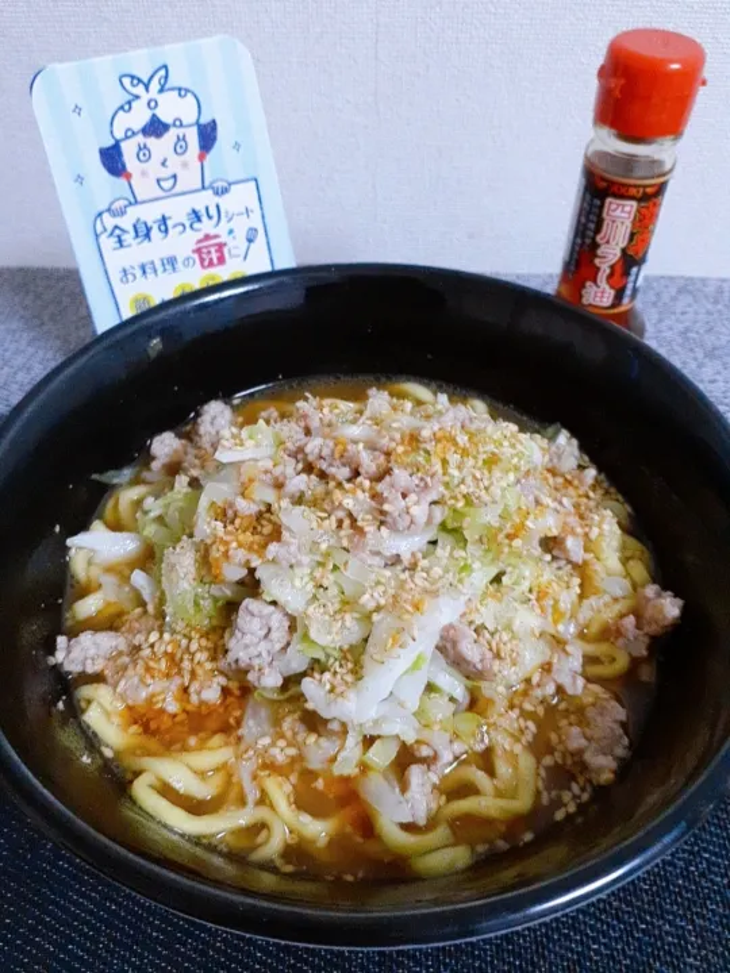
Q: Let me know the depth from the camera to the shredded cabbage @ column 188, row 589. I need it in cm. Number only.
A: 36.7
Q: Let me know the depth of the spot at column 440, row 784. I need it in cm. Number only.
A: 35.6
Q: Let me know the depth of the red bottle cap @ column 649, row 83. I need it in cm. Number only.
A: 37.1
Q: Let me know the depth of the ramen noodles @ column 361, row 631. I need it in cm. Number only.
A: 35.7
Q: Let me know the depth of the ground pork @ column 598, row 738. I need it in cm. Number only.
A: 35.7
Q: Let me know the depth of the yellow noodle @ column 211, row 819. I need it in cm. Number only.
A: 34.8
